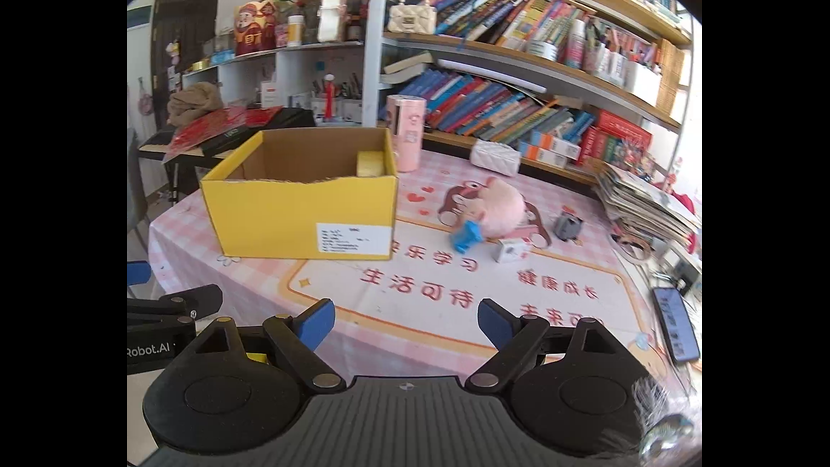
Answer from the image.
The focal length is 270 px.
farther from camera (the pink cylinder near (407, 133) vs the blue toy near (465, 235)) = The pink cylinder.
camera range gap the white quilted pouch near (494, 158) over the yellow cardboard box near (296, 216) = 12.5 inches.
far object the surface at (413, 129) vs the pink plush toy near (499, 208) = The surface at (413, 129).
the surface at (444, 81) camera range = 26.5 inches.
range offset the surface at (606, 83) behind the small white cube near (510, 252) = 3.8 inches.
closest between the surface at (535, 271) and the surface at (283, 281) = The surface at (283, 281).
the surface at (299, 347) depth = 2.8 inches.
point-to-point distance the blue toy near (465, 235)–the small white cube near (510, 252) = 2.7 inches.
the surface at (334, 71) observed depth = 36.4 inches.
